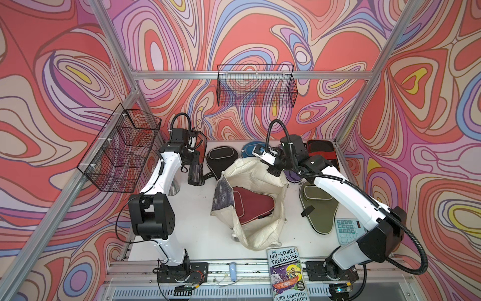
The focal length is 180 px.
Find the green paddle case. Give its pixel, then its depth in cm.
(318, 205), 91.9 cm
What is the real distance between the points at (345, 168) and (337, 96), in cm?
42.3
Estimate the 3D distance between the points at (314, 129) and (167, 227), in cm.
105.1
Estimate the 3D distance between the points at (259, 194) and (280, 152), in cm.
32.0
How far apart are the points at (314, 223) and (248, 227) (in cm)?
31.0
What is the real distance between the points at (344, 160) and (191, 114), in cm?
100.6
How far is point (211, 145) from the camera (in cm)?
126.0
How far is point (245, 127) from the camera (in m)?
1.19
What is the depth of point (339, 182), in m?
0.50
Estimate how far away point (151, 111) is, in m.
1.07
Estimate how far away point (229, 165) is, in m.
0.71
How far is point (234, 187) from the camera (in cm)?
94.7
